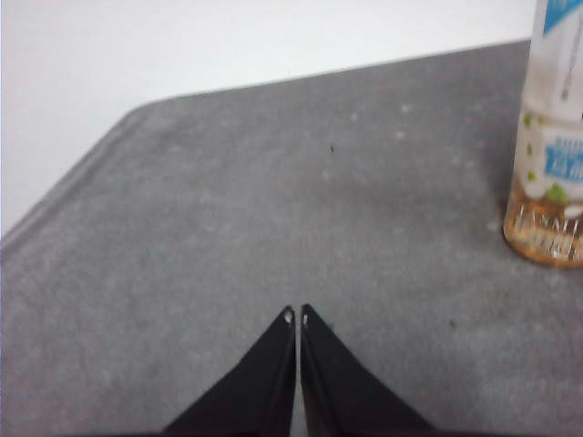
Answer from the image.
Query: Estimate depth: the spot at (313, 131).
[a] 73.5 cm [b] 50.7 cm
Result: [b] 50.7 cm
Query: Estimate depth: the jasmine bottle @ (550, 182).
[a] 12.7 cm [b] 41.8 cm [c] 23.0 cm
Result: [c] 23.0 cm
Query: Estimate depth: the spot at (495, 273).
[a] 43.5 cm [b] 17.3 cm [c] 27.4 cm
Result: [c] 27.4 cm
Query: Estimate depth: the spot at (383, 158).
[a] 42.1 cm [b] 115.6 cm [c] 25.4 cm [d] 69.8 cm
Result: [a] 42.1 cm
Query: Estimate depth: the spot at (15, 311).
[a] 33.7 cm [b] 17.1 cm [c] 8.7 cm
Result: [a] 33.7 cm
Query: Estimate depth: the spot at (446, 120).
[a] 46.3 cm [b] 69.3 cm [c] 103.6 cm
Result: [a] 46.3 cm
